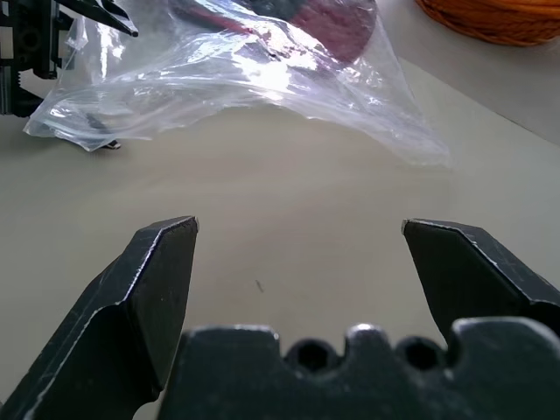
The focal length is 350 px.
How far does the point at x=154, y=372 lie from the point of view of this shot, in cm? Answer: 6.5
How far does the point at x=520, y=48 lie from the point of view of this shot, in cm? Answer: 35.0
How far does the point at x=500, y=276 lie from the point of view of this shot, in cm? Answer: 6.4
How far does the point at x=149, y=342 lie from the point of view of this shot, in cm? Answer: 6.3
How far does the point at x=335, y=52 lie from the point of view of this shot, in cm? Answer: 28.0
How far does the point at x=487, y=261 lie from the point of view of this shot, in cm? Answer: 6.7
